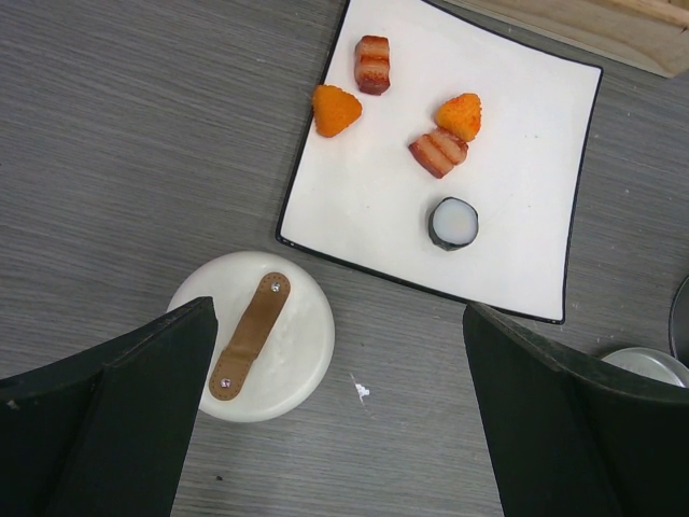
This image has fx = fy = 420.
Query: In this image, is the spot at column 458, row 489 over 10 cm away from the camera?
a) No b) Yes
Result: b)
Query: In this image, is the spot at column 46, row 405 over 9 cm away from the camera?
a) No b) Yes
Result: a)
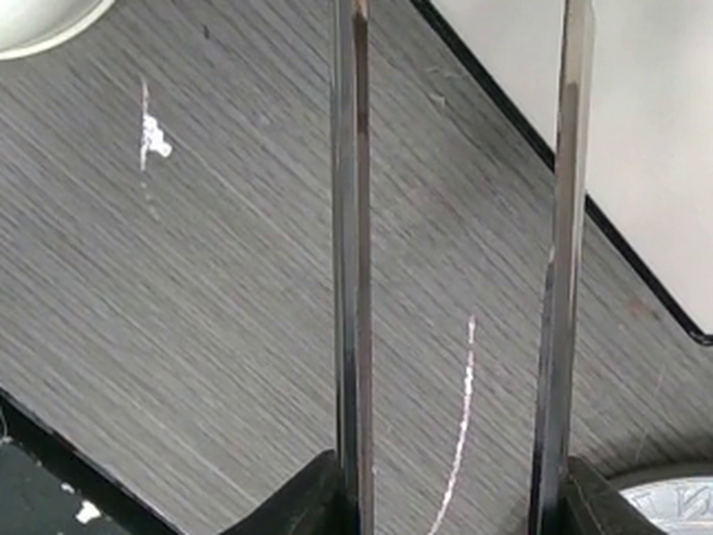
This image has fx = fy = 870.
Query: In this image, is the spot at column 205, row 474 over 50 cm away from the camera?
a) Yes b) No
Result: b)
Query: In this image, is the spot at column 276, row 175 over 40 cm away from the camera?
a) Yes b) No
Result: b)
